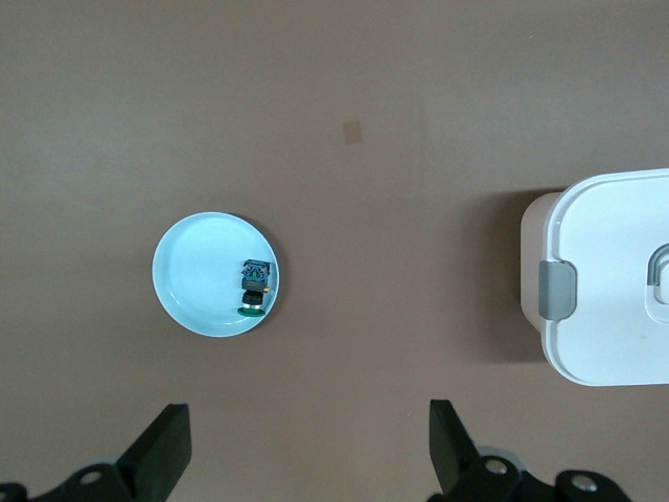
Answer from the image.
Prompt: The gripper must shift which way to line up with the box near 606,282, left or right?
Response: right

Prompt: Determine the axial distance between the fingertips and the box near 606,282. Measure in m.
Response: 0.267

